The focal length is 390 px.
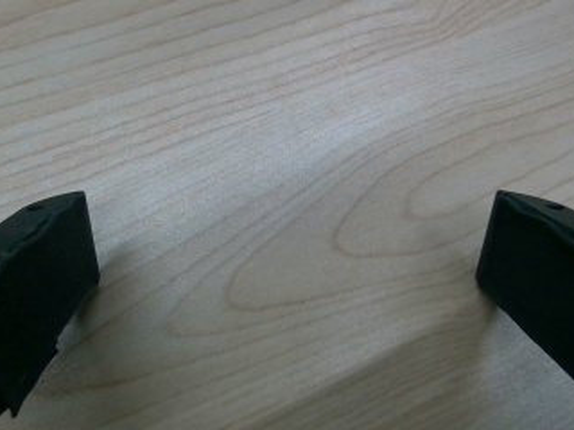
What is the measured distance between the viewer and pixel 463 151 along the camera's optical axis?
117 millimetres

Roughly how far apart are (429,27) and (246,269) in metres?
0.104

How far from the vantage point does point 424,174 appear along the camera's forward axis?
0.113 meters

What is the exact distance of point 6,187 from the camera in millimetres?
101

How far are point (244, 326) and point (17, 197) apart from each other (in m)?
0.071

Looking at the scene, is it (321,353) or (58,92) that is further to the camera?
(58,92)

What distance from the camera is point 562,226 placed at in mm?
70

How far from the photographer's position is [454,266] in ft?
0.338

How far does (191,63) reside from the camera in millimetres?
122

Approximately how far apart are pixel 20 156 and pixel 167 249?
0.052 metres

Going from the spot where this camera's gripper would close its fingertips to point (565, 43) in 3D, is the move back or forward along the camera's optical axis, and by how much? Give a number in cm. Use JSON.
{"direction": "forward", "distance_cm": 2.5}

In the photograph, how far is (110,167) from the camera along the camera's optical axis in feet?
0.347

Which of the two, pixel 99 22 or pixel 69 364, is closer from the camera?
pixel 69 364

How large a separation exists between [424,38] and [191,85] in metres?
0.079

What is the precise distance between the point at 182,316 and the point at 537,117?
120 mm

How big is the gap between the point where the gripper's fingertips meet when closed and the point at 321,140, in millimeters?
25

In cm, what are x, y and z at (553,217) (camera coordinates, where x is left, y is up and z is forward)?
(-4.7, 0.0, 7.2)

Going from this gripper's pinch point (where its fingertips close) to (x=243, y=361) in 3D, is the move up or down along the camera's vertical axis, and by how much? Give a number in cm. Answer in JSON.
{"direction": "down", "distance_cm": 3.2}

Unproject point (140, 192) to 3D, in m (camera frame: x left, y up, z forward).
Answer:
(0.040, 0.006, 0.104)

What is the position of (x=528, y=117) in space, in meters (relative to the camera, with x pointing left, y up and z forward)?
(-0.074, 0.030, 0.124)

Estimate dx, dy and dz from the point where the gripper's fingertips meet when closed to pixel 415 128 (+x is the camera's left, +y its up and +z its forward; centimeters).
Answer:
(-3.6, 2.8, 0.7)

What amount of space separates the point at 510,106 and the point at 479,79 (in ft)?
0.042

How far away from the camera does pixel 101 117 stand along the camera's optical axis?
0.366ft

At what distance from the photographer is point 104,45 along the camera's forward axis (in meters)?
0.122

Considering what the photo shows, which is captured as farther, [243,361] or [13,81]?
[13,81]
